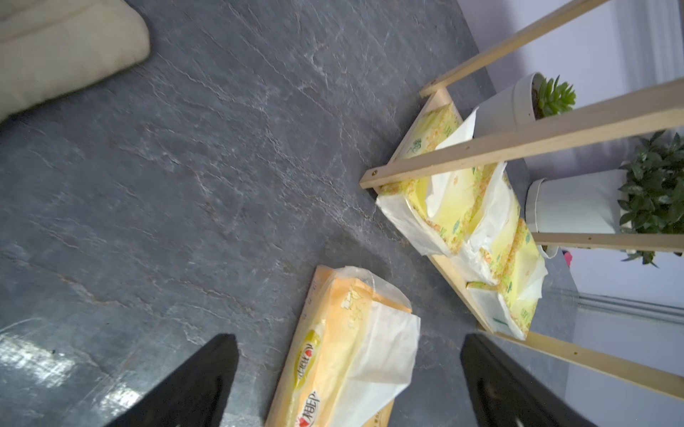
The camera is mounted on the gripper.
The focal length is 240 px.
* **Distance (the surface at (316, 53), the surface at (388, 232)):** 7.5 inches
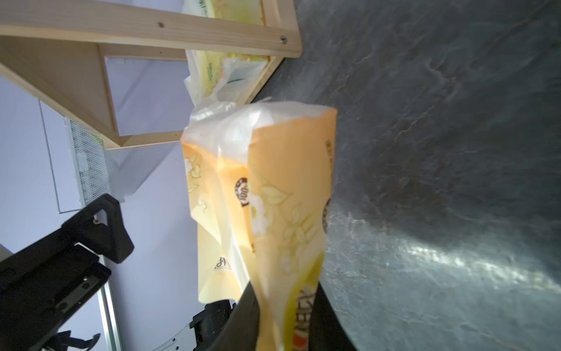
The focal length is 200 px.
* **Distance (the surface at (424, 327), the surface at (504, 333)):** 1.7 inches
